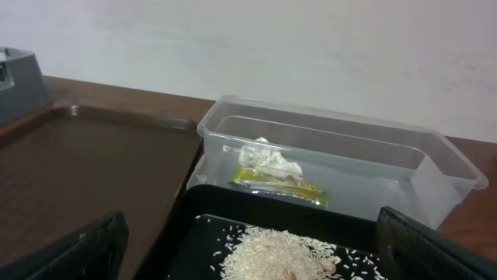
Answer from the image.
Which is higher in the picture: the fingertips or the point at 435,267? the fingertips
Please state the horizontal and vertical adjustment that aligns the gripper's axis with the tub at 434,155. 25.4 cm to the right / 9.1 cm down
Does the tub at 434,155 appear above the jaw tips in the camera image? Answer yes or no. yes
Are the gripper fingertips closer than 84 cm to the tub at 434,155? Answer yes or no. yes
